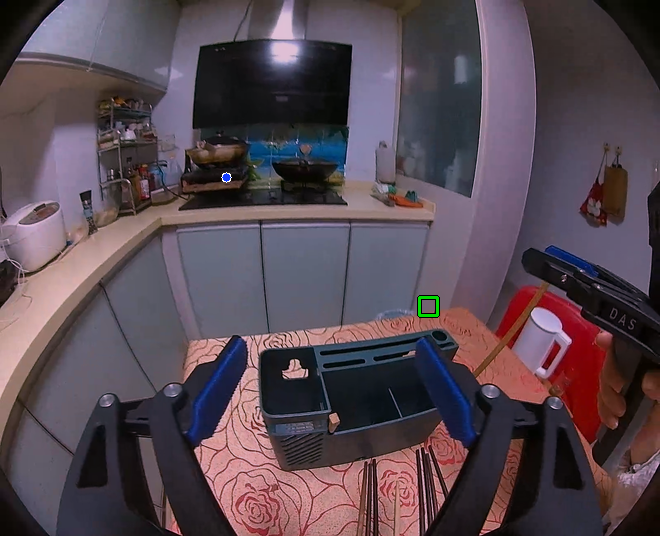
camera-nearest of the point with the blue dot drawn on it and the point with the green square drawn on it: The point with the blue dot drawn on it
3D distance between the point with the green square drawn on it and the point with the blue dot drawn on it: 110 centimeters
